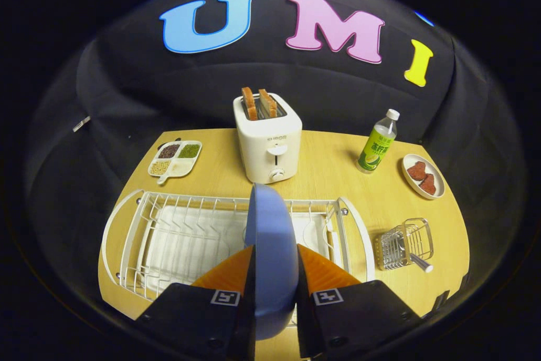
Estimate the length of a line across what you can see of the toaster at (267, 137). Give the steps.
Physical size ≈ 11.4 cm
Edges: (239, 142), (300, 132)
Apparent size = √((300 - 239)² + (142 - 132)²) = 62 px
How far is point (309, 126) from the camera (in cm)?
61.9
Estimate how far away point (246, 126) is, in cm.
28.5
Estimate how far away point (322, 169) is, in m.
0.44
